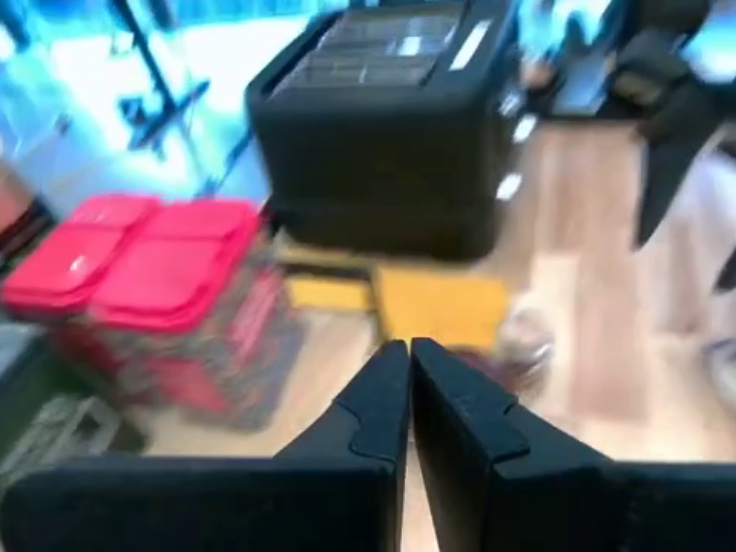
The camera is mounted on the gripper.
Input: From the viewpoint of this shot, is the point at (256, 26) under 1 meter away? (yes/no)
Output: No.
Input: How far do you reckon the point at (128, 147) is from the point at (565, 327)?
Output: 2.536 meters.
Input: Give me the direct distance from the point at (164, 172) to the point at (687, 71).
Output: 2.277 meters.
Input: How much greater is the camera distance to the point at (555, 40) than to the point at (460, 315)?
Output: 0.272 meters.
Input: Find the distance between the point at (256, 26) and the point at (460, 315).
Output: 3.131 meters.
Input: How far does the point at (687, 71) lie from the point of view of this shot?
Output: 0.271 meters.
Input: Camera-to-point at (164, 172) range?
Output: 2.230 meters.
